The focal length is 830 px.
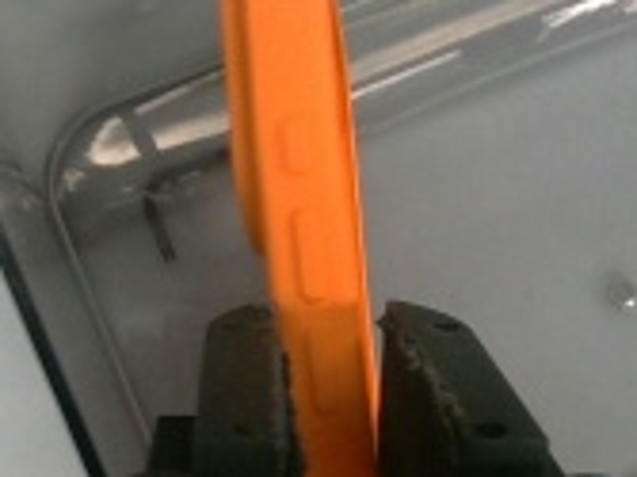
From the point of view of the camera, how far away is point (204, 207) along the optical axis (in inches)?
7.22

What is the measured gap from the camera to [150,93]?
18.5 centimetres

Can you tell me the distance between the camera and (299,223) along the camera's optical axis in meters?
0.095

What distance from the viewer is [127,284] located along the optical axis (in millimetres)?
178

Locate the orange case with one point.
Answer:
[303,188]

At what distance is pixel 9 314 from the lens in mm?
173

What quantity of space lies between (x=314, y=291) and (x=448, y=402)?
0.020m

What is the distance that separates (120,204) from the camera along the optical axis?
7.11 inches

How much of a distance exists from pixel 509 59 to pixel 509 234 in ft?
0.136

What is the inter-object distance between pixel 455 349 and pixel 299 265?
0.020 metres

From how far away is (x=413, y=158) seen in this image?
194mm

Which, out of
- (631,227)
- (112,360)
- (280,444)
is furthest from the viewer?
(631,227)

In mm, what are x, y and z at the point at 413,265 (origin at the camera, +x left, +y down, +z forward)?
(-21, 6, 190)

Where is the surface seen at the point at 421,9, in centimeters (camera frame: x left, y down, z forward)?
(-2.3, -5.2, 20.0)

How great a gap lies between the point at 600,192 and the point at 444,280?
0.044 meters

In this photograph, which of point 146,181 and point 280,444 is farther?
point 146,181

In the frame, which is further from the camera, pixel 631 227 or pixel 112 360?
pixel 631 227

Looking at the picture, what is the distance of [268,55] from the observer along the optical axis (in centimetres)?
9.5
